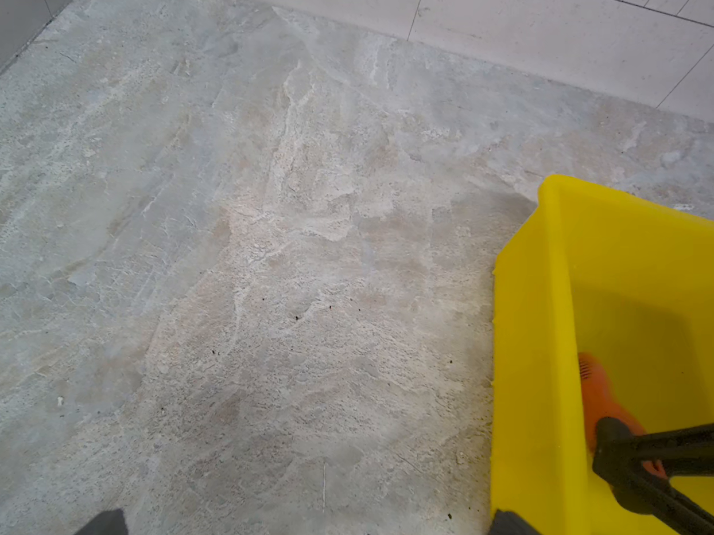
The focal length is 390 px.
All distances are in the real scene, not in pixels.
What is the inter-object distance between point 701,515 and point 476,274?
0.169 meters

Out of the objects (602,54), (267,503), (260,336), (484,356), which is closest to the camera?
(267,503)

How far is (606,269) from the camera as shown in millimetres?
308

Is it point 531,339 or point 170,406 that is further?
point 531,339

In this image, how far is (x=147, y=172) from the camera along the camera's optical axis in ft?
0.923

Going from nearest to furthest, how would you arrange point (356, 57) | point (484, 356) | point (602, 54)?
point (484, 356) < point (356, 57) < point (602, 54)

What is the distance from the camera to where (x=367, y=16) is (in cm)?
46.6

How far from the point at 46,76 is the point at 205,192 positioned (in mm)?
182

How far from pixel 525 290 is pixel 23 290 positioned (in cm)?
30.7

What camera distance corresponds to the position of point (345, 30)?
1.476 feet

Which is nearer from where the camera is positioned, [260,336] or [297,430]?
[297,430]

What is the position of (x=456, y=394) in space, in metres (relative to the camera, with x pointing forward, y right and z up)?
(0.247, 0.061, -0.076)

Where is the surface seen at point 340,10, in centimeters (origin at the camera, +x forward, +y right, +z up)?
(46.1, -2.2, 27.2)

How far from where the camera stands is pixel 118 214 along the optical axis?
0.256 metres

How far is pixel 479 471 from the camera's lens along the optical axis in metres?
0.226

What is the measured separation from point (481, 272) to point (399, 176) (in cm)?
10.2

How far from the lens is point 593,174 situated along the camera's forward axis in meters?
0.408

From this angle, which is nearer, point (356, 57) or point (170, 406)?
point (170, 406)

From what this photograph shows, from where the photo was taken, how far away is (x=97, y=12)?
372 millimetres

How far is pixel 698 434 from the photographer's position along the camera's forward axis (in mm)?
183

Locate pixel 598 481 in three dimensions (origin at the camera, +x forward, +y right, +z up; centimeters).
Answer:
(24.0, 14.3, -12.1)

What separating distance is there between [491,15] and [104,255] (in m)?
0.454

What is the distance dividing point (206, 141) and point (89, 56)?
5.70 inches
